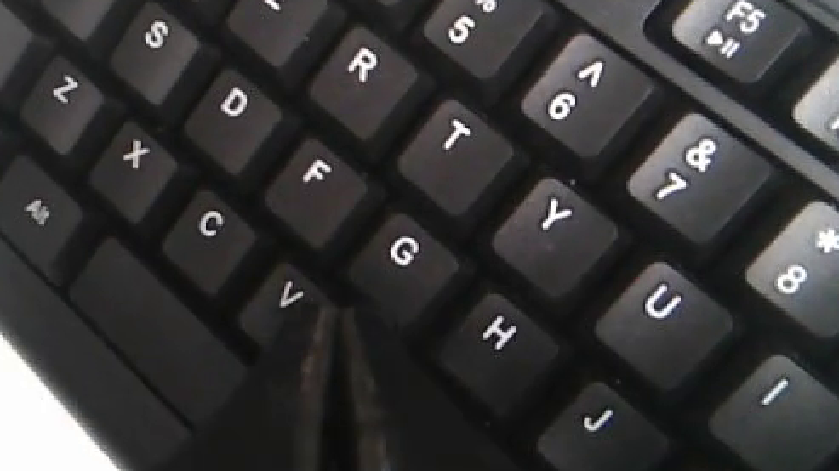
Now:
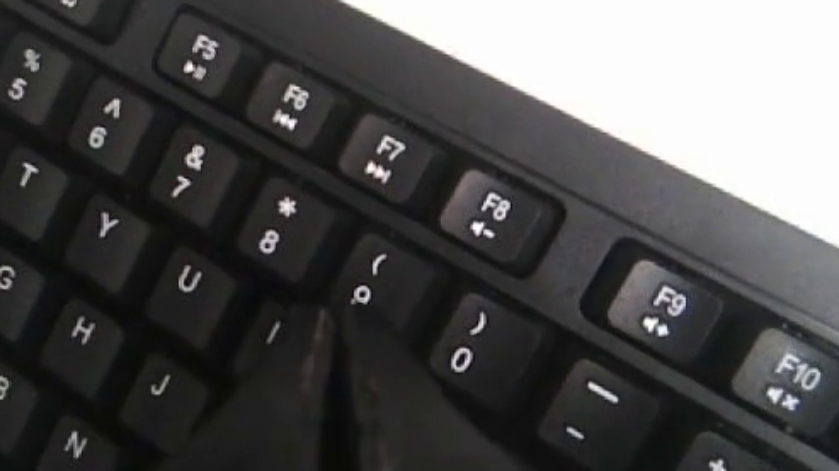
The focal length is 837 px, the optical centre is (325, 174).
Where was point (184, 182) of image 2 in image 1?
[678, 183]
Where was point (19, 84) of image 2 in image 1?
[464, 23]
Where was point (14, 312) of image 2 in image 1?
[411, 293]
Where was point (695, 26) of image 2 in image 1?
out of view
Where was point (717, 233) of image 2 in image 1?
out of view
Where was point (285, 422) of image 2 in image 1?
on the gripper
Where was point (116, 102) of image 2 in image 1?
[596, 67]
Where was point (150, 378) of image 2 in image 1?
[585, 409]
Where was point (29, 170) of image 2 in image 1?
[459, 131]
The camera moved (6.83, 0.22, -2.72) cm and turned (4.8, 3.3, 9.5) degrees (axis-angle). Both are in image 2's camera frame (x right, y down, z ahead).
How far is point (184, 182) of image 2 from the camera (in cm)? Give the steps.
Match in image 1: (678, 183)
Lens distortion: small
With the camera's turn undone = (678, 183) rotated by (-4.8, -3.3, -9.5) degrees = (626, 199)
Disparity in x = 626 - 184 = 442 px
Pixels from centre = 626 - 325 = 301 px
Depth = (focal length * move right - pixels from centre * move ahead) / disparity = (837 * 6.83 - 301 * (-2.72)) / 442 = (5716.71 - (-818.72)) / 442 = 6535.43 / 442 = 14.8 cm
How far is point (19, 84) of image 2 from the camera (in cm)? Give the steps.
Match in image 1: (464, 23)
Lens distortion: small
With the camera's turn undone = (464, 23) rotated by (-4.8, -3.3, -9.5) degrees = (393, 79)
Disparity in x = 393 - 19 = 374 px
Pixels from centre = 393 - 325 = 68 px
Depth = (focal length * move right - pixels from centre * move ahead) / disparity = (837 * 6.83 - 68 * (-2.72)) / 374 = (5716.71 - (-184.96)) / 374 = 5901.67 / 374 = 15.8 cm
